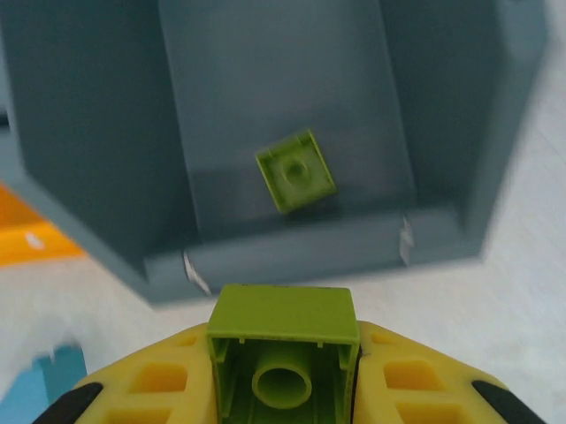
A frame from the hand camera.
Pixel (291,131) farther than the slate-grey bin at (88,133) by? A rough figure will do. 7 centimetres
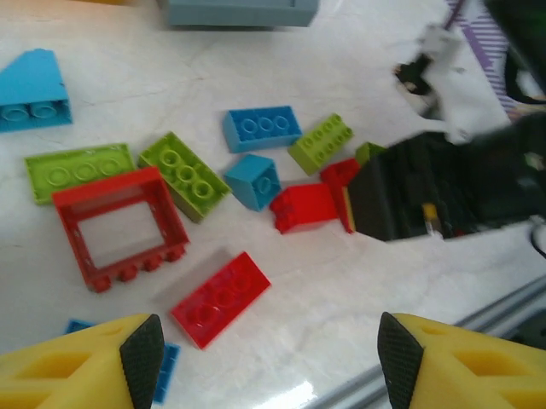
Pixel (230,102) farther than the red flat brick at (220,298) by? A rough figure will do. 8 centimetres
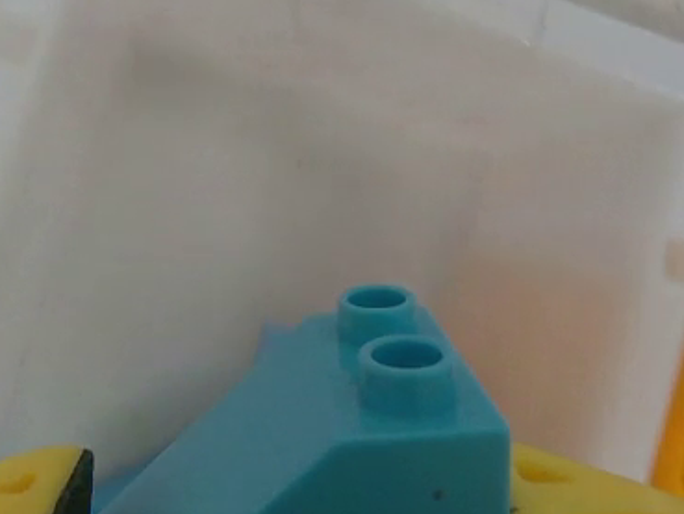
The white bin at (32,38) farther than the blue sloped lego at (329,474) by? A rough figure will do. 3 centimetres
